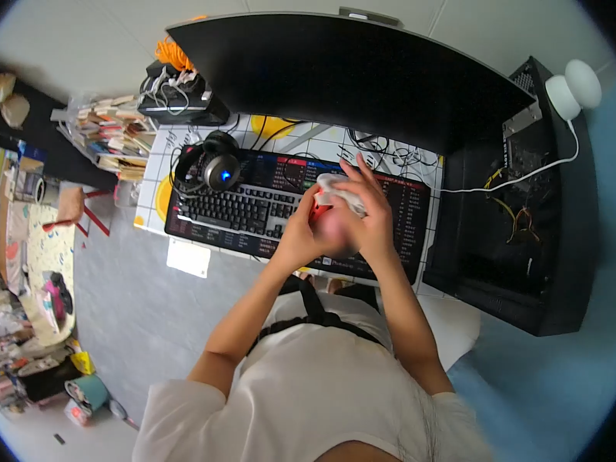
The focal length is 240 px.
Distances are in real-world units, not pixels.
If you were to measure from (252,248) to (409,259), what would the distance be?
1.401 ft

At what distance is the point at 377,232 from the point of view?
11.56 inches

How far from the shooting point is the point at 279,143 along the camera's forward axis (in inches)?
25.14

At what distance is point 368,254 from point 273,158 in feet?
1.446

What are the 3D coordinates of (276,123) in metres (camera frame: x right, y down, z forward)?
(-0.090, -0.312, 0.638)

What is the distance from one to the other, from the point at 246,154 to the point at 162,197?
0.327 m

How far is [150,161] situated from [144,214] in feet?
0.616

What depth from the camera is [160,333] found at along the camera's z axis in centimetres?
171.5

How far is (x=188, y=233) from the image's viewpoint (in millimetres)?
656

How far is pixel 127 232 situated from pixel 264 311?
1890 millimetres

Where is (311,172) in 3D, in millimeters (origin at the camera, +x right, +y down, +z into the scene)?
(10, -155, 621)

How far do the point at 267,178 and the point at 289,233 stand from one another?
1.125ft

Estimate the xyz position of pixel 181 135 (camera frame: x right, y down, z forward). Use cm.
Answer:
(-42.2, -32.0, 66.7)

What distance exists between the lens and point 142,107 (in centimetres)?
55.6

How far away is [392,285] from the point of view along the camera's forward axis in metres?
0.316

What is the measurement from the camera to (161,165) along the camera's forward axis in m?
0.672

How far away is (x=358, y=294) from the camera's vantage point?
0.725 meters

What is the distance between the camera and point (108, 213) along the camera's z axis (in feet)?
5.398
